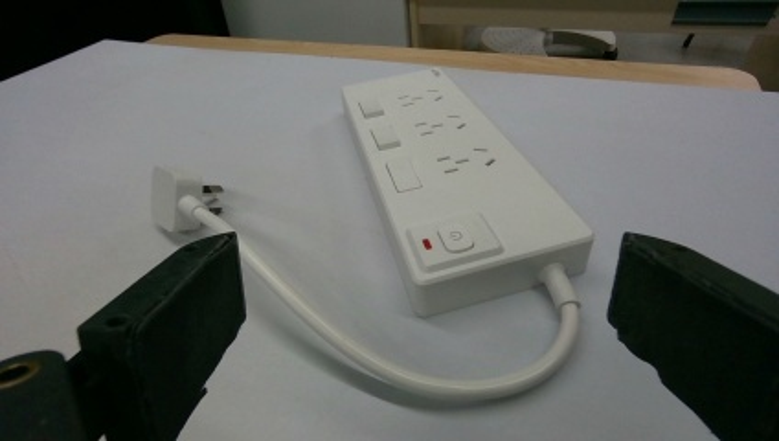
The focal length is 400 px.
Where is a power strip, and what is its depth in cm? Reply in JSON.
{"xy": [482, 225], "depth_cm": 18.8}
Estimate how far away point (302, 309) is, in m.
0.162
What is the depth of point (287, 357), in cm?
17.6
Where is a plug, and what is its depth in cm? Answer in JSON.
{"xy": [177, 184], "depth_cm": 22.3}
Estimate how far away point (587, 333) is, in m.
0.169
